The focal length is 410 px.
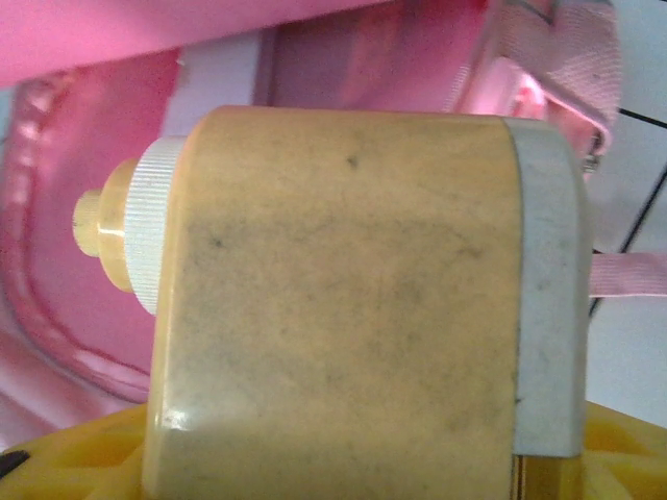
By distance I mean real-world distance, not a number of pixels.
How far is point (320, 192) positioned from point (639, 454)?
6.2 cm

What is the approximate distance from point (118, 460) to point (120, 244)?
1.40 inches

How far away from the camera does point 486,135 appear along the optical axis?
61 millimetres

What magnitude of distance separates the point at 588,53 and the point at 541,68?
0.026m

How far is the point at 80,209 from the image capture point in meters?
0.078

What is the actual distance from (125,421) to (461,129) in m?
0.075

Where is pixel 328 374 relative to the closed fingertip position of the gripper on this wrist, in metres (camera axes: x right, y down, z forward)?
(-0.003, -0.018, -0.038)

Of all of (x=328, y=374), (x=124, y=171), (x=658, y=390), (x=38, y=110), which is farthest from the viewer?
(x=38, y=110)

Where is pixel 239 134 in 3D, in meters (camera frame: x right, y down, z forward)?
(-0.014, -0.018, 0.061)

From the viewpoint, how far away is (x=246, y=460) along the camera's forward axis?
5.4 cm

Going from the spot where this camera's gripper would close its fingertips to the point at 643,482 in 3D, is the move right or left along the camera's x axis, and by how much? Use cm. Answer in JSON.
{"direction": "right", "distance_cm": 3.9}

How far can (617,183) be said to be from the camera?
251 millimetres

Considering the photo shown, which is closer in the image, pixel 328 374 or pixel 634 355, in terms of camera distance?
pixel 328 374

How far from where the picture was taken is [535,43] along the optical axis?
0.192 m

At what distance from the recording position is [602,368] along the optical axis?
8.61 inches

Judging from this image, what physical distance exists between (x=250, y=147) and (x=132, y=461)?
1.96 inches

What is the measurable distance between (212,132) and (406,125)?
2.9cm

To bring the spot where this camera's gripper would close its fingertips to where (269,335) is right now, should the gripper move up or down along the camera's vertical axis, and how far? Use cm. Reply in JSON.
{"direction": "up", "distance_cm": 2.3}

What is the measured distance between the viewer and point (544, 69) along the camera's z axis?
186 millimetres

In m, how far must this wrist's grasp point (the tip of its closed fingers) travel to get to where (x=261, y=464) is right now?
0.041

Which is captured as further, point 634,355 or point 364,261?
point 634,355

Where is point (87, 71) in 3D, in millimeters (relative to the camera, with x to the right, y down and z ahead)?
(-166, -123, 274)

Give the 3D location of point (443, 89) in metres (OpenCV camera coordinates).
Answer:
(0.064, -0.096, 0.237)

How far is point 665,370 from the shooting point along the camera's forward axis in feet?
0.697

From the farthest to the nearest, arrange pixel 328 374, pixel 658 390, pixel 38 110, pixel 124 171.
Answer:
pixel 38 110 → pixel 658 390 → pixel 124 171 → pixel 328 374

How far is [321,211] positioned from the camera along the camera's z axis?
0.057 m

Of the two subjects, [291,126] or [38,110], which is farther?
[38,110]
